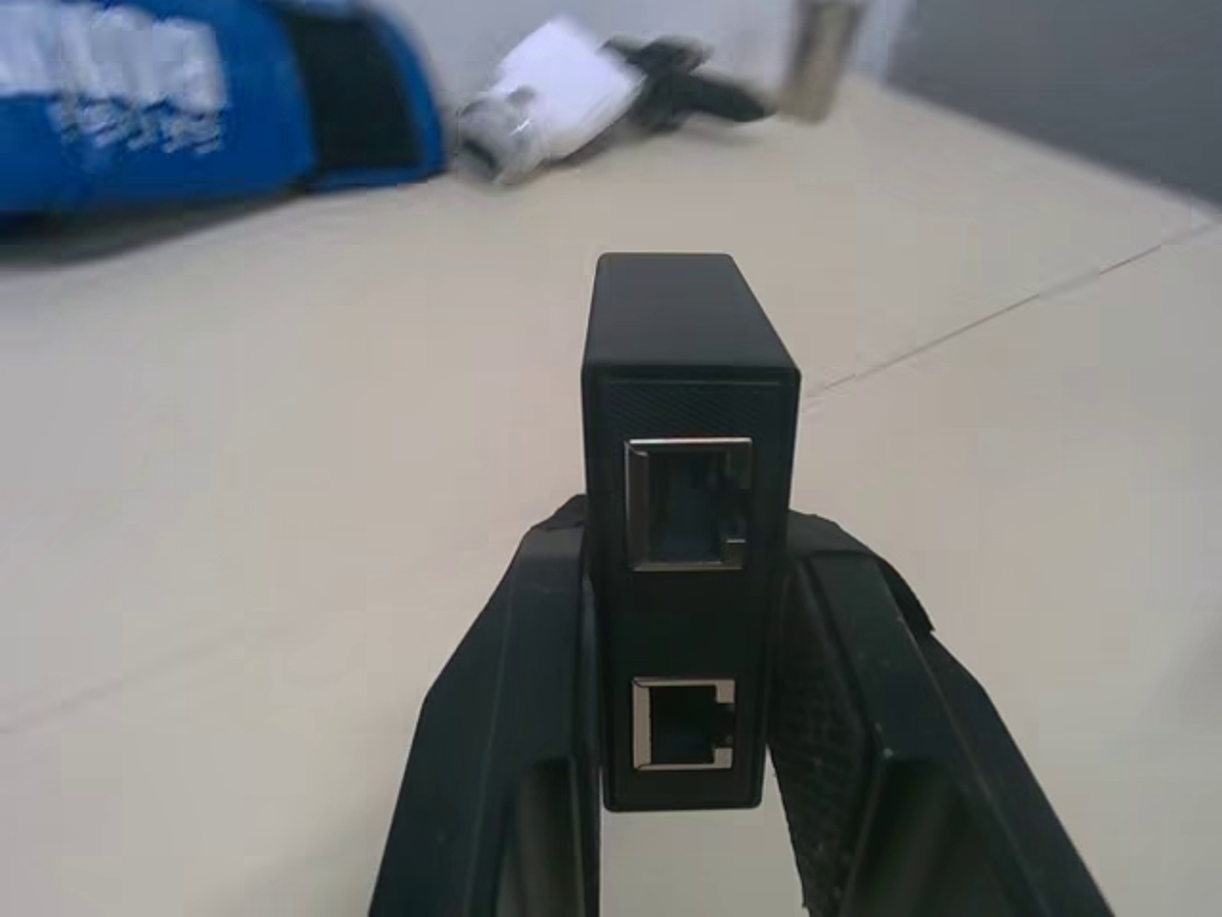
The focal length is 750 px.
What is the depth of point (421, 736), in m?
0.061
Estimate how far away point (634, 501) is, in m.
0.073
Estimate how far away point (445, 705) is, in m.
0.062
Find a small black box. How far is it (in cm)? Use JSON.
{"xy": [690, 377], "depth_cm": 6.9}
